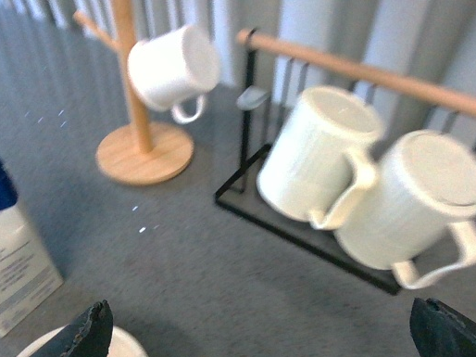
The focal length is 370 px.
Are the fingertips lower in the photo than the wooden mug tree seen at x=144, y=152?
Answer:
Yes.
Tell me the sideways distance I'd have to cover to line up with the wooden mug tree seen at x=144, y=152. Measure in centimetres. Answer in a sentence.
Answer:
The arm's lateral step to align the jaws with the wooden mug tree seen at x=144, y=152 is 11 cm left.
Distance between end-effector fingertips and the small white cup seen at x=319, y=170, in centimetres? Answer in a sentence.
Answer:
Measured at the fingertips, my distance to the small white cup seen at x=319, y=170 is 23 cm.
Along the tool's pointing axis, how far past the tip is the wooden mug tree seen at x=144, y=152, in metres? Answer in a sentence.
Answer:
Along the tool axis, the wooden mug tree seen at x=144, y=152 sits beyond the tool tip by 0.41 m.
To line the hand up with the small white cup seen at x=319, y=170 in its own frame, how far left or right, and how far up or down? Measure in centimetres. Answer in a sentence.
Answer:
The in-plane displacement from the gripper axis to the small white cup seen at x=319, y=170 amounts to 7 cm right and 4 cm down.
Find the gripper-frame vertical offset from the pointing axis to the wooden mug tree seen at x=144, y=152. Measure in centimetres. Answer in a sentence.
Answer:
The gripper's vertical error to the wooden mug tree seen at x=144, y=152, expressed in its own frame, is 9 cm down.
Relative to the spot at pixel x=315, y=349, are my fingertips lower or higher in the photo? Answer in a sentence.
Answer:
The fingertips are higher in the photo.
